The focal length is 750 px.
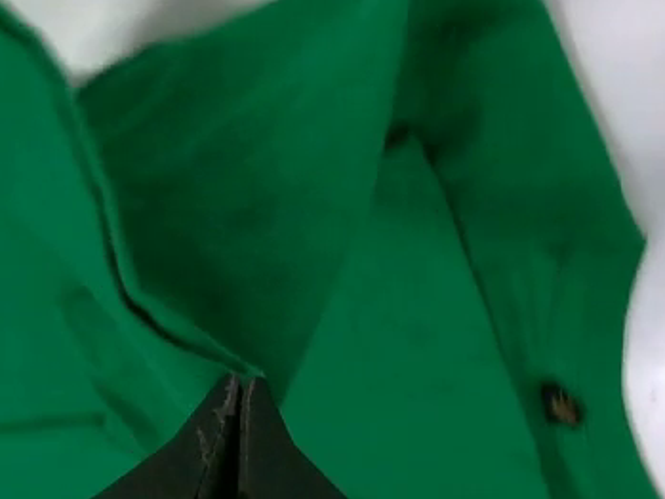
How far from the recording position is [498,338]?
11.07 inches

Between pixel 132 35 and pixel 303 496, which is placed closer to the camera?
pixel 303 496

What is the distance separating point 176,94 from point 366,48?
0.077 m

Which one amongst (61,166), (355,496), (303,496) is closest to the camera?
(303,496)

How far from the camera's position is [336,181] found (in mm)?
268

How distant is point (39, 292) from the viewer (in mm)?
331

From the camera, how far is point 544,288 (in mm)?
270

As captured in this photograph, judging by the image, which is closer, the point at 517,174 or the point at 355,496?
the point at 517,174

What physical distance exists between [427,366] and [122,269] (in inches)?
4.76

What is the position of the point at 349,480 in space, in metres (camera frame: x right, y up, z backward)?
(0.007, -0.098, -0.312)

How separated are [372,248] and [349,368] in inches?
2.03

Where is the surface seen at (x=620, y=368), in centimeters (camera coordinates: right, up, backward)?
(10.2, -4.3, -27.3)

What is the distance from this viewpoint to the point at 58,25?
0.293 meters

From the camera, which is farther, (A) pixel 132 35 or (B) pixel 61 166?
(A) pixel 132 35

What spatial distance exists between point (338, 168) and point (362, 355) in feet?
0.254

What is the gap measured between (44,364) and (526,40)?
250 mm

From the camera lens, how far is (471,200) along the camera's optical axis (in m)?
0.268

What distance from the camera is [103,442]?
13.56 inches

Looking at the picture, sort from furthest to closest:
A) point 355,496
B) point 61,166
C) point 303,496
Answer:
1. point 355,496
2. point 61,166
3. point 303,496

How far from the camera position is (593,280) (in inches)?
10.46

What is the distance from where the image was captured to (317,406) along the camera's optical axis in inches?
12.08

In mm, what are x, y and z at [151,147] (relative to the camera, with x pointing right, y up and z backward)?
(-70, 39, -287)

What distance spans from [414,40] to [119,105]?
0.376ft
